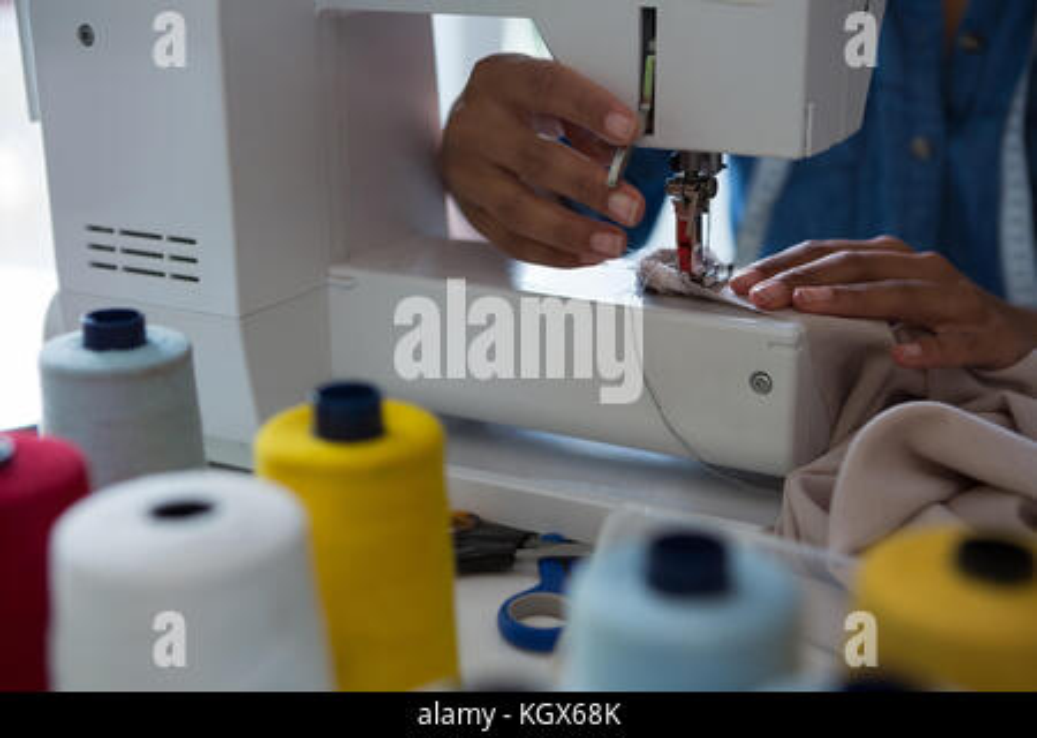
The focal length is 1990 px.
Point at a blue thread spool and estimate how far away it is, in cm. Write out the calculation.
Position in the image: (680, 619)
Edge pixels: (570, 623), (798, 612)
Span in the image = sqrt((798 - 570)^2 + (623 - 612)^2) = 228 px
Real span ≈ 6.1 cm
Distance = focal length * real span / span in the image = 1990 * 6.1 / 228 = 53.2 cm
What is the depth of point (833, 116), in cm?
82.6
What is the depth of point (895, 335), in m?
0.848
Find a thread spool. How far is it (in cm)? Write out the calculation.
Position in the image: (374, 531)
Edge pixels: (335, 386), (413, 688)
Span in the image = sqrt((413 - 335)^2 + (688 - 386)^2) = 312 px
Real span ≈ 9.7 cm
Distance = focal length * real span / span in the image = 1990 * 9.7 / 312 = 61.9 cm
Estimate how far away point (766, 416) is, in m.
0.813
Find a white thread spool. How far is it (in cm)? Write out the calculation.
Position in the image: (185, 589)
Edge pixels: (51, 584), (314, 593)
Span in the image = sqrt((314 - 51)^2 + (593 - 584)^2) = 263 px
Real span ≈ 7.5 cm
Distance = focal length * real span / span in the image = 1990 * 7.5 / 263 = 56.7 cm
